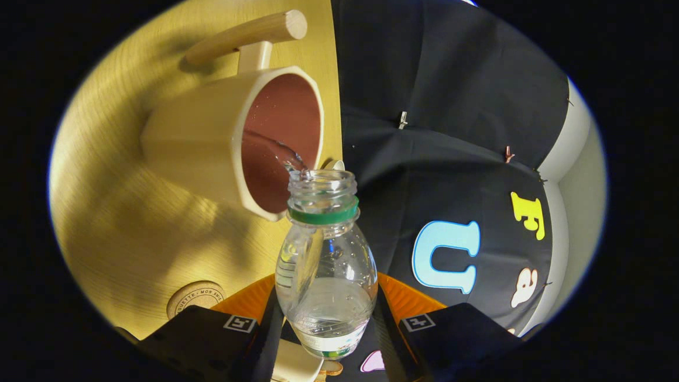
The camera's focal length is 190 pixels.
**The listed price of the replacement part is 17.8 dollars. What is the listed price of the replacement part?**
The listed price of the replacement part is 17.8 dollars.

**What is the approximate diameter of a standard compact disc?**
A standard compact disc is approximately 12 centimetres in diameter.

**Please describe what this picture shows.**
A clear liquid is being poured from a cream-coloured cup with a pinkish interior into a transparent bottle held by a gripper, with a wood-like surface and a black cloth bearing colourful letters around them.

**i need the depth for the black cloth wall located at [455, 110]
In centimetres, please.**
80.8cm

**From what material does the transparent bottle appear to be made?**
The bottle appears to be made of clear plastic.

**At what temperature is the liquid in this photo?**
The photo cannot show the temperature of the liquid.

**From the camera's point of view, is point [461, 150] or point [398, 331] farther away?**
point [461, 150]

